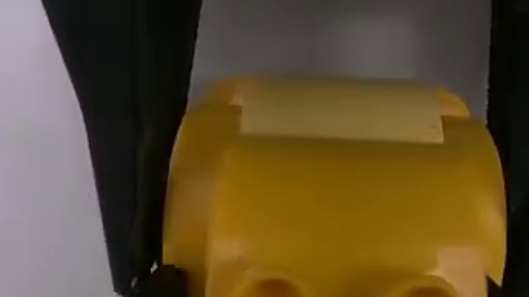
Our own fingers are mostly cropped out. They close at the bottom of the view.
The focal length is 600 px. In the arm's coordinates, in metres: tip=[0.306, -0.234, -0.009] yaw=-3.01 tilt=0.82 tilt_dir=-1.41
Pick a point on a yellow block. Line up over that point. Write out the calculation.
Yellow block: pixel (346, 223)
Going straight down, the gripper lands at: (314, 294)
Gap right in the image: about 0.005 m
Gap up in the image: about 0.008 m
Image right, in the arm's axes = (cos(yaw), sin(yaw)) = (cos(-3.01), sin(-3.01)) = (-0.991, -0.131)
Image up, in the arm's axes = (-sin(yaw), cos(yaw)) = (0.131, -0.991)
Move = gap right * image right + gap up * image up = 0.005 * (-0.991, -0.131) + 0.008 * (0.131, -0.991) = (-0.004, -0.009) m
Goal = tip + move = (0.306, -0.234) + (-0.004, -0.009) = (0.302, -0.243) m
Distance to move = sqrt((-0.004)^2 + (-0.009)^2) = 0.010 m
Already lined up (within 0.02 m)? 0.010 < 0.02, so yes
